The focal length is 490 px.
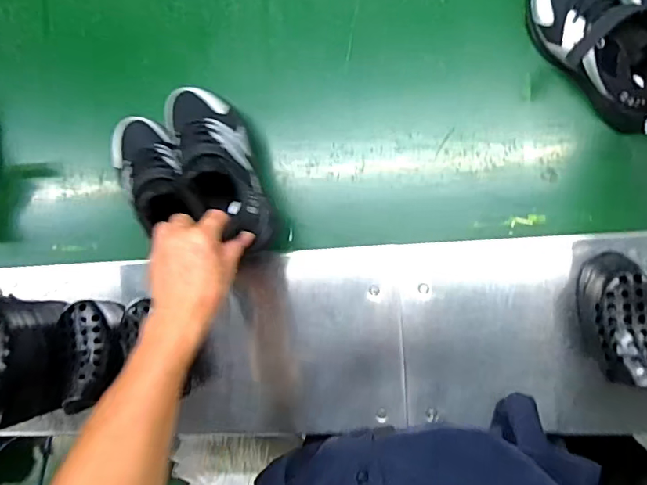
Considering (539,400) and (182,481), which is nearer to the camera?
(539,400)

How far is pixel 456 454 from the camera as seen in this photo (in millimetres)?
385

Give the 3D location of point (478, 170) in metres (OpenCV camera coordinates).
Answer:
(0.199, -0.092, 0.629)

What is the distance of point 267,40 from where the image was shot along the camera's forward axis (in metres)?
0.678

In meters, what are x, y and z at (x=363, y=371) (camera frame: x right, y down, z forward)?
(0.052, 0.166, 0.626)

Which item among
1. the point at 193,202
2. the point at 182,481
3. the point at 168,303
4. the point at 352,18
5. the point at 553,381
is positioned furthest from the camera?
the point at 182,481

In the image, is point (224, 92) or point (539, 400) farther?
point (224, 92)

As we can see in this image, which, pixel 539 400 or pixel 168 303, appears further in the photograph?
pixel 539 400

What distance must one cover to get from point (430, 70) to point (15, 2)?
62.3 cm

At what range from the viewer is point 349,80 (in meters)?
0.660

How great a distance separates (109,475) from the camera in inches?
14.61

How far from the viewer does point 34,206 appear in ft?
2.480

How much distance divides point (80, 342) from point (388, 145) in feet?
1.495

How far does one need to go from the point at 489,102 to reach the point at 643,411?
414 mm

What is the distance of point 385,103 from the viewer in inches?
25.67

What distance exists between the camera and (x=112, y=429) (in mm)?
391

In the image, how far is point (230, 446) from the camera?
3.937 feet

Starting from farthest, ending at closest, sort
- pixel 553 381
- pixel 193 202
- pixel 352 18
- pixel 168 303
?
pixel 352 18, pixel 553 381, pixel 193 202, pixel 168 303

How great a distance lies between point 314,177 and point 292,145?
0.056m

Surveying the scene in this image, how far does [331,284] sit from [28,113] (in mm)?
526

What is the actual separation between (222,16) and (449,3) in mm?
310

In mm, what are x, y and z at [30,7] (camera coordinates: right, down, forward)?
(-437, -351, 728)

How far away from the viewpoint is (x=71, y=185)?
709 mm
